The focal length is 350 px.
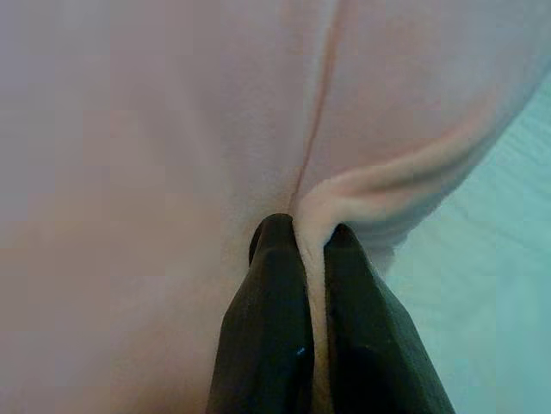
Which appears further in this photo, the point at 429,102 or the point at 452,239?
the point at 452,239

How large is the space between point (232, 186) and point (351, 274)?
0.156ft

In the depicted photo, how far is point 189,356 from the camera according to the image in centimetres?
9.2

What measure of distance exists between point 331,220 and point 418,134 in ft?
0.104

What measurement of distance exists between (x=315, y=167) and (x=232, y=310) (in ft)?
0.137

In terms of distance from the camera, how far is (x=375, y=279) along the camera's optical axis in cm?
6.7

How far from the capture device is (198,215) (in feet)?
0.337

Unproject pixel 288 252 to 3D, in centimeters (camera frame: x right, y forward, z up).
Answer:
(0.3, 7.0, -1.0)

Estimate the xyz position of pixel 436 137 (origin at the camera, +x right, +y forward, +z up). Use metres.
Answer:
(0.039, 0.083, 0.015)

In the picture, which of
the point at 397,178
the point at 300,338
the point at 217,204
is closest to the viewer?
the point at 300,338

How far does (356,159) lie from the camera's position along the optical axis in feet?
0.285

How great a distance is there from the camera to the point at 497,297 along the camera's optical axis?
245 mm

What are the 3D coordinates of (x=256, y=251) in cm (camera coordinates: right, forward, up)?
(-0.4, 7.4, -1.0)

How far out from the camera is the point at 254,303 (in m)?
0.061

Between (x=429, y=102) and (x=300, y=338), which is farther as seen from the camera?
(x=429, y=102)

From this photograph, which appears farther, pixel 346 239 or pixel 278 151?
pixel 278 151

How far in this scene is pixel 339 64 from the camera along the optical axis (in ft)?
0.304

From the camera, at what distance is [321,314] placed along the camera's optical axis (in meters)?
0.064

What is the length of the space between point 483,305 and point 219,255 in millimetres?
220

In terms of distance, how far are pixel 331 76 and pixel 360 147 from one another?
0.021 m

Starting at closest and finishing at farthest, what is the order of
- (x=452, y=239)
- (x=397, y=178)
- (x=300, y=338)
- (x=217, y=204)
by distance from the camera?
(x=300, y=338), (x=397, y=178), (x=217, y=204), (x=452, y=239)

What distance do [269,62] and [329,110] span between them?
2.1 centimetres

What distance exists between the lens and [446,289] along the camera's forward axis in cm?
24.4
